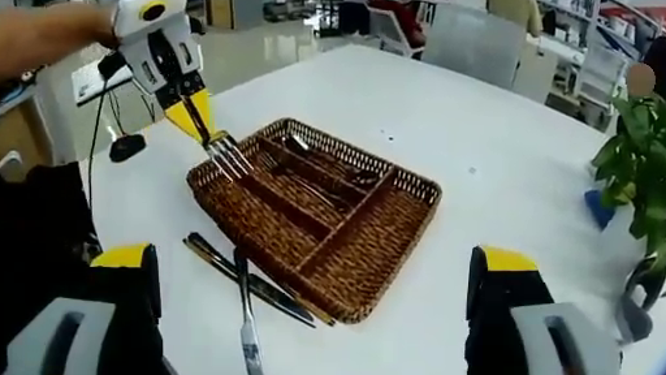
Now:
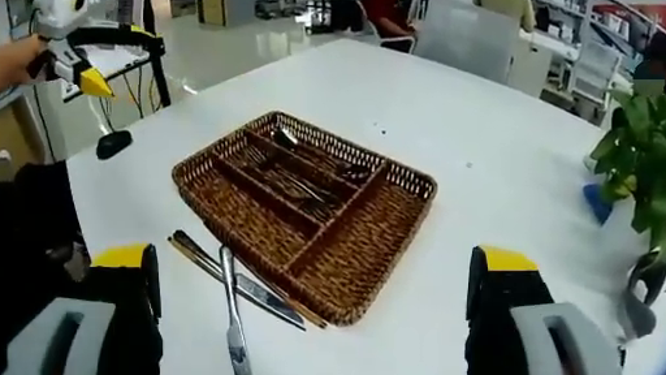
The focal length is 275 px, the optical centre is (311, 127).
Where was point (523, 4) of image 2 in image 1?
[530, 8]
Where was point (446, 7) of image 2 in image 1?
[454, 12]
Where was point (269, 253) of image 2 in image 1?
[281, 254]
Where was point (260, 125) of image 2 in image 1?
[272, 131]
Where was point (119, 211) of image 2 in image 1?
[133, 213]
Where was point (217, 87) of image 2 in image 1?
[229, 93]
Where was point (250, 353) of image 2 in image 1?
[262, 350]
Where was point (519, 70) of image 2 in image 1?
[525, 75]
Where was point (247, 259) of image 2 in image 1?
[260, 260]
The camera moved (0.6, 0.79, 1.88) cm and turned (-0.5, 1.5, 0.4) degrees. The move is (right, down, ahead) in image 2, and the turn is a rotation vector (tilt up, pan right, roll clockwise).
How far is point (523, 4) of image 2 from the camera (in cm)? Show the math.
Same point in image 1: (530, 8)
Lens distortion: too large to triangulate
Depth by eye ≈ 152.4 cm
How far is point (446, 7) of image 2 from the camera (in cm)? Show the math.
Same point in image 1: (454, 12)
Lens distortion: too large to triangulate
Depth by eye ≈ 106.0 cm
